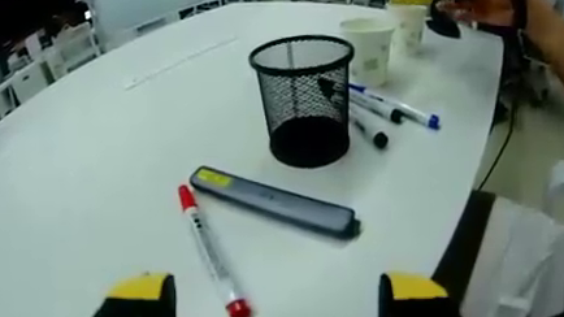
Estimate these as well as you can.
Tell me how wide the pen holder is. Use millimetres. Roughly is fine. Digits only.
70
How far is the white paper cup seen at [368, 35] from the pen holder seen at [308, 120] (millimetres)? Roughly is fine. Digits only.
163
